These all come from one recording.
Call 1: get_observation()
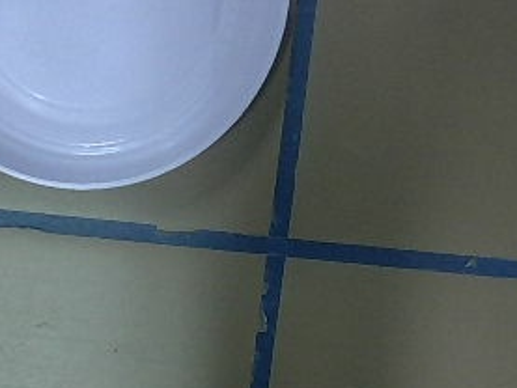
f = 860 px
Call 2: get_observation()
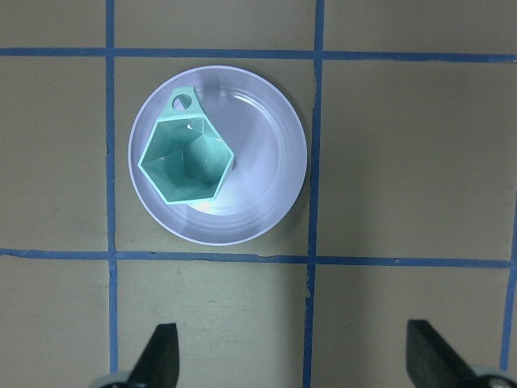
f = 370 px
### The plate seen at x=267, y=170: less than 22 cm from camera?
no

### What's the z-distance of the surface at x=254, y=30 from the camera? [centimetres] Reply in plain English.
It's about 43.0 cm away.

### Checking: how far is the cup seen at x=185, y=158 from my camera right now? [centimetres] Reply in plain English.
About 44.2 cm.

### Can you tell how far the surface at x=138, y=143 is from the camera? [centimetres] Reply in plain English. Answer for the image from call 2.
Close to 43.1 cm.

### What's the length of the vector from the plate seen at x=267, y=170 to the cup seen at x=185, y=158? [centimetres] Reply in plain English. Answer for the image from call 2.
~9.8 cm

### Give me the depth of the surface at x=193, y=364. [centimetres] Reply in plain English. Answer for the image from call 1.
Maybe 46.3 cm.

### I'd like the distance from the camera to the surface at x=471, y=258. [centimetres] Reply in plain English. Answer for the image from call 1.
It's roughly 47.5 cm from the lens.

